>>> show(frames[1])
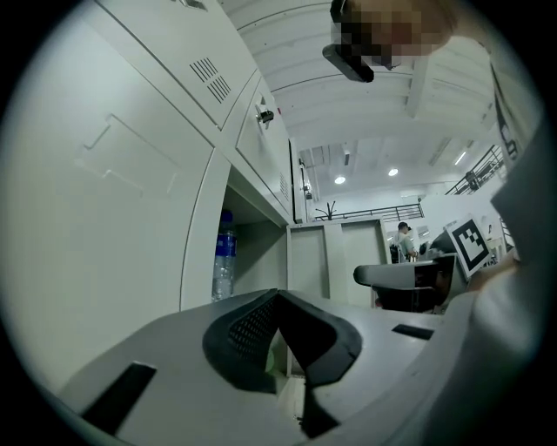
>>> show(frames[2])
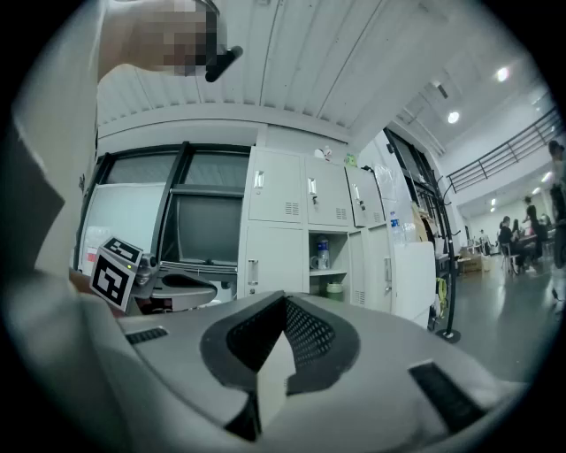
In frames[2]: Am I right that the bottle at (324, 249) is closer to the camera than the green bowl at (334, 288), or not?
no
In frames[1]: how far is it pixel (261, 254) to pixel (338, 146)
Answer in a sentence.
Taking depth into account, pixel (261, 254) and pixel (338, 146) are 421.1 cm apart.
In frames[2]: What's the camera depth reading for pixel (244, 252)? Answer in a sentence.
The distance between the lens and pixel (244, 252) is 55.4 cm.
